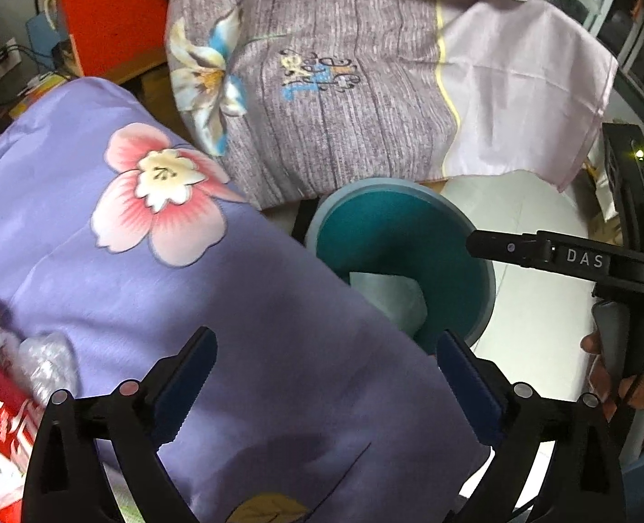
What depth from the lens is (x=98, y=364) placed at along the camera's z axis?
0.14 meters

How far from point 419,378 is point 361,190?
0.23 meters

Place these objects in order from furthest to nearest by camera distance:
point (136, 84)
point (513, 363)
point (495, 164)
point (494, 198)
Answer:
point (494, 198) → point (513, 363) → point (495, 164) → point (136, 84)

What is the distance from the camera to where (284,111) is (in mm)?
349

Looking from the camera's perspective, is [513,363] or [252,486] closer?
[252,486]

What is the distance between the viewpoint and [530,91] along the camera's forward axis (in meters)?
0.36

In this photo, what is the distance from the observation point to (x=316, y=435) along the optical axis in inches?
5.66

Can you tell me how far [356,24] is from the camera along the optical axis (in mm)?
358

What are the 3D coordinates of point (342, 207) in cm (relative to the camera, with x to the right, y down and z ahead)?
(2.5, -6.5, 33.2)

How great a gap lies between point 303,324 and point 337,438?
0.08 meters

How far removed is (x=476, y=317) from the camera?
0.28 meters

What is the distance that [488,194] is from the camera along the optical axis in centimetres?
102.4

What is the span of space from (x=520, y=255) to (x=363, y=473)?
6.31 inches

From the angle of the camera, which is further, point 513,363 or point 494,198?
point 494,198

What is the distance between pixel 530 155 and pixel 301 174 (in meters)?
0.54

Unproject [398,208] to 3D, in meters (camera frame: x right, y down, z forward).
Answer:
(0.105, -0.073, 0.373)

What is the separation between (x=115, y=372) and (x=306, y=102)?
0.37 metres

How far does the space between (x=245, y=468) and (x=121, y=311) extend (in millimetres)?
132

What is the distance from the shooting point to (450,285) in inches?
14.68

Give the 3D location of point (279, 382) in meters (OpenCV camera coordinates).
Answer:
(-0.025, 0.073, 0.156)

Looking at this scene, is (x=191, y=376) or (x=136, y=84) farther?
(x=136, y=84)

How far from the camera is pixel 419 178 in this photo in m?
0.38

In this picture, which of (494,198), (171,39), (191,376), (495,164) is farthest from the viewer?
(494,198)
